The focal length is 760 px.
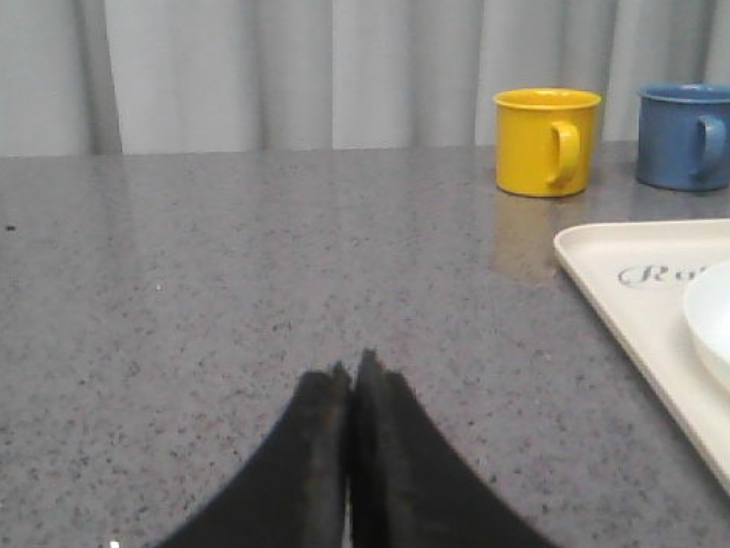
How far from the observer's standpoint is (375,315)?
0.37 m

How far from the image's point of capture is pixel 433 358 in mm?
331

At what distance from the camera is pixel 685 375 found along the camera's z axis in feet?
1.02

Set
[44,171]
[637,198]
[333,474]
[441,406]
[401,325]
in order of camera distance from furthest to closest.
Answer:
[44,171] > [637,198] > [401,325] > [441,406] > [333,474]

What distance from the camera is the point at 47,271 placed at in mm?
439

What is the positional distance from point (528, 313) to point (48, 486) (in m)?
0.22

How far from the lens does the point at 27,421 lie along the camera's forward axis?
11.52 inches

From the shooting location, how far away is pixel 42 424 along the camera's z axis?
11.47 inches

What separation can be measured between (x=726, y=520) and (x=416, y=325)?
0.522ft

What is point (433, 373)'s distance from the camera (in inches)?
12.51

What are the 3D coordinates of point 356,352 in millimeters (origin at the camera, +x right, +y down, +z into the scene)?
(-4, 35, 337)

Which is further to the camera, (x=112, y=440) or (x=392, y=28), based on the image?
(x=392, y=28)

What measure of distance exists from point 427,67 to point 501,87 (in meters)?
0.07

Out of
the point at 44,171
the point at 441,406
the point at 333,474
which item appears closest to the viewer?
the point at 333,474

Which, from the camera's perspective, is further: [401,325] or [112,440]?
[401,325]

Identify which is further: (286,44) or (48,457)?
(286,44)

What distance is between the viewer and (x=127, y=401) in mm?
305

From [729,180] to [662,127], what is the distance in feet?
0.22

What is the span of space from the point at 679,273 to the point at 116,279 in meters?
0.31

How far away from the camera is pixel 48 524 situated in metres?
0.24

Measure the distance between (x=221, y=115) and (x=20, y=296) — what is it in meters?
0.34

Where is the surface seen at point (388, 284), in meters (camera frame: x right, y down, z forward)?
(0.013, 0.005, 0.408)

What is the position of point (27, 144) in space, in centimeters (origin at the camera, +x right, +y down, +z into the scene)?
(-31.4, -12.0, 70.1)
